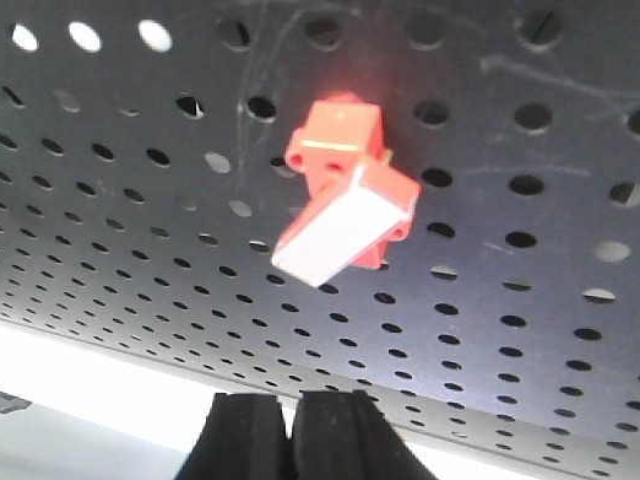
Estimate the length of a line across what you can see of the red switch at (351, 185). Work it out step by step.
Physical span: about 3.7 cm
Opposite edges: (340, 270), (362, 102)
Span in pixels = sqrt((362 - 340)^2 + (270 - 102)^2) = 169 px
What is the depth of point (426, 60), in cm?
11.3
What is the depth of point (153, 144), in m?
0.16
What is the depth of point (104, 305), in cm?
28.0
